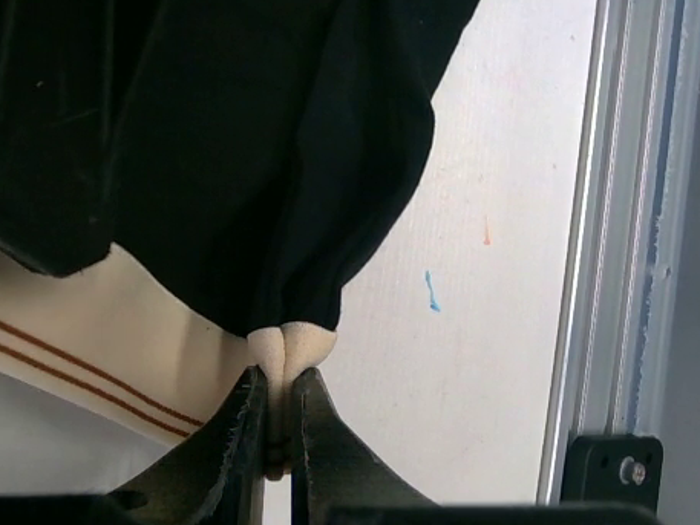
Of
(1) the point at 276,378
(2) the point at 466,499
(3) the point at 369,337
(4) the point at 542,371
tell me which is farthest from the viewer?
(4) the point at 542,371

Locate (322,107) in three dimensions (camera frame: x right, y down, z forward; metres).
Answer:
(-0.009, -0.047, 0.185)

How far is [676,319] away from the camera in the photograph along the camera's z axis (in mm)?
327

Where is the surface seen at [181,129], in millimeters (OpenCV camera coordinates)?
(-46, -36, 160)

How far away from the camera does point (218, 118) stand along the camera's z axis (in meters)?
0.166

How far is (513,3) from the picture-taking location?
0.249m

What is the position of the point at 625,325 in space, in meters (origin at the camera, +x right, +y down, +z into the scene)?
(0.136, 0.031, 0.299)

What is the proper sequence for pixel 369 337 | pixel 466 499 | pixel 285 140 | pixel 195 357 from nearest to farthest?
pixel 195 357, pixel 285 140, pixel 369 337, pixel 466 499

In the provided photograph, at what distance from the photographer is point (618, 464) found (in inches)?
11.63

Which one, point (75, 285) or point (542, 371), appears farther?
point (542, 371)

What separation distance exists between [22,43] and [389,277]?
15.3cm

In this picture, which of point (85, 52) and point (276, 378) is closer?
point (85, 52)

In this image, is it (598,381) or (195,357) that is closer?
(195,357)

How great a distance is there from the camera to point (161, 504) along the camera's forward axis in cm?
6.8

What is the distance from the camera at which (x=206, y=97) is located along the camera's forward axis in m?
0.165

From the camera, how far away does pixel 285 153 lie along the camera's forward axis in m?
0.178

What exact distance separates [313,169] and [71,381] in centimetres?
8.8

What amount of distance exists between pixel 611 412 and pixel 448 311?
12.4cm

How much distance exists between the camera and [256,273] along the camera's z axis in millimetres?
163

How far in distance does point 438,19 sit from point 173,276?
0.133 m

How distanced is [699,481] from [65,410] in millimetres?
354

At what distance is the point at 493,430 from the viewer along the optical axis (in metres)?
0.249

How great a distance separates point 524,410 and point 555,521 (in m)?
0.241
